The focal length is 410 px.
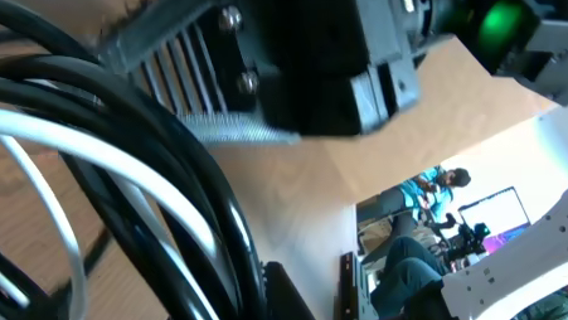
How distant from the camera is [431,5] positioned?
0.578ft

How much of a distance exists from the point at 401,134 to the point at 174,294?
3.376ft

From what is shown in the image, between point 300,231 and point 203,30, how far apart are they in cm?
53.3

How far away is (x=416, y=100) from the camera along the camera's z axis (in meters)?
0.128

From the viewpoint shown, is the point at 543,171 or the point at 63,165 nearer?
the point at 63,165

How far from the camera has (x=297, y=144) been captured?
87.1 cm

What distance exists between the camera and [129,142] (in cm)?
7.0

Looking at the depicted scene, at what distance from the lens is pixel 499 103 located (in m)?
0.985

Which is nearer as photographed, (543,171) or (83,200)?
(83,200)

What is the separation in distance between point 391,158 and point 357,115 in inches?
39.08

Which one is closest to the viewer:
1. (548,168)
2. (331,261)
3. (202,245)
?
(202,245)

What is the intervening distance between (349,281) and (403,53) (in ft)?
2.018

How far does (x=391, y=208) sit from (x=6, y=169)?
3347 mm

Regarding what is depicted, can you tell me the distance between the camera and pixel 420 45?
183 millimetres

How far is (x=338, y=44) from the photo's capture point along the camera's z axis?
119mm

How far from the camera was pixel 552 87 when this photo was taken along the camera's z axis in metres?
0.200

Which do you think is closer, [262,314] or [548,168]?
[262,314]

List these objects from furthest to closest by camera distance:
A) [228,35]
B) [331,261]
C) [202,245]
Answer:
[331,261], [228,35], [202,245]

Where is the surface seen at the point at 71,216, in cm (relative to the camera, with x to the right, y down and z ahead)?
(-14.1, 3.7, 25.9)

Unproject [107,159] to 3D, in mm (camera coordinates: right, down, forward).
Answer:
(-28, 0, 63)

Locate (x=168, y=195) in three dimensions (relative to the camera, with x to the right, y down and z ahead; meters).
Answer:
(-0.020, 0.006, 0.068)

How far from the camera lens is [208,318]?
0.065 m

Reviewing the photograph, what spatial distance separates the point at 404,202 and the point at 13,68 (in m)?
3.470
